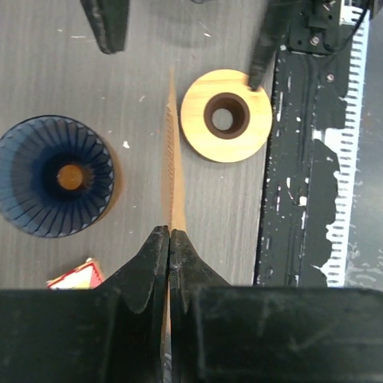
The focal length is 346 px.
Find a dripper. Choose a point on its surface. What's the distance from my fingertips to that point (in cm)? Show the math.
Where the fingertips would meet: pixel (167, 235), depth: about 14.9 cm
Dripper: pixel (50, 176), depth: about 32.6 cm
Ahead = object depth - fingertip depth = 32.6 - 14.9 = 17.7 cm
Right of the fingertips: about -11.3 cm
Down from the fingertips: about -3.4 cm
Straight-line distance = sqrt(ahead^2 + right^2 + down^2) = sqrt(17.7^2 + (-11.3)^2 + (-3.4)^2) = 21.3 cm
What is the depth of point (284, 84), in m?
0.48
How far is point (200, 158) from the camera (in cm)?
47.0
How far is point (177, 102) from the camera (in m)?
0.47
